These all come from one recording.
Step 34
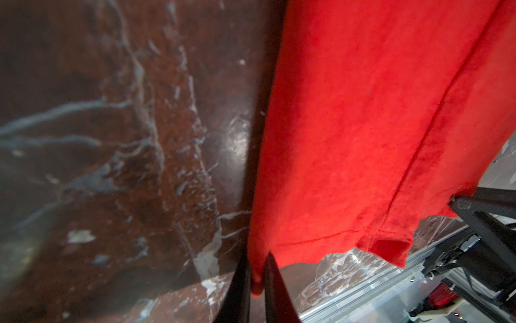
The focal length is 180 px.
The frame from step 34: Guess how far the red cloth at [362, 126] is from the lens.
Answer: 75 mm.
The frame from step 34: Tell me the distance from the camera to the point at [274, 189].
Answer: 71 mm.
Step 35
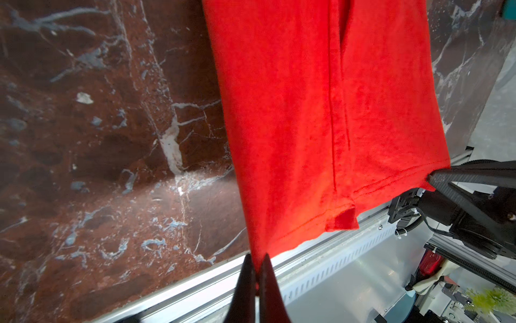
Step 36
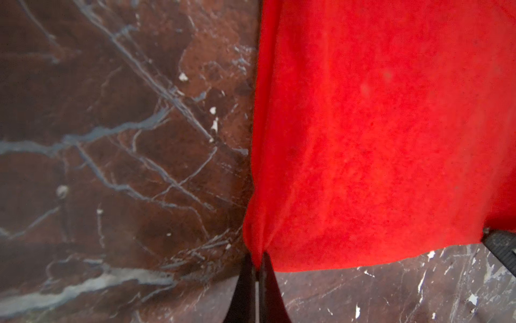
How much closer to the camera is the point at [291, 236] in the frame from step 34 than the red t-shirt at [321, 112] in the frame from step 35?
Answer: 52 mm.
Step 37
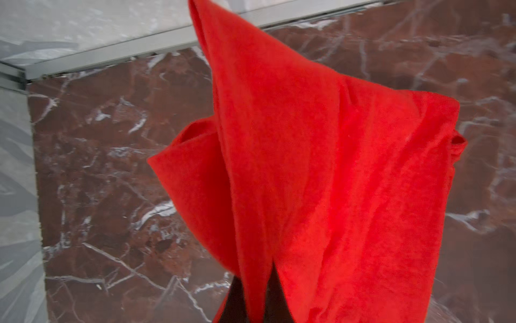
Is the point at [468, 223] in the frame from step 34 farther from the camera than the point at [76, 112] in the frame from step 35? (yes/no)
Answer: Yes.
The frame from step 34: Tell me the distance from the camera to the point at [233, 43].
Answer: 48 mm.
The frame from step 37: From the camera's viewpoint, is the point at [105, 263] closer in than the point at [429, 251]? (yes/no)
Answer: No.
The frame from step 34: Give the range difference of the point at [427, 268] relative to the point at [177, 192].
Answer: 248 mm.
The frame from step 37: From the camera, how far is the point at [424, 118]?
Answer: 176 mm.
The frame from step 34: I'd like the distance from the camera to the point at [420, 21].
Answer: 62 mm.
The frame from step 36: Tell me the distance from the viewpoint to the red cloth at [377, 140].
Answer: 100 mm.
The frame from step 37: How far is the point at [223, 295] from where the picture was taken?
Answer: 229 mm.
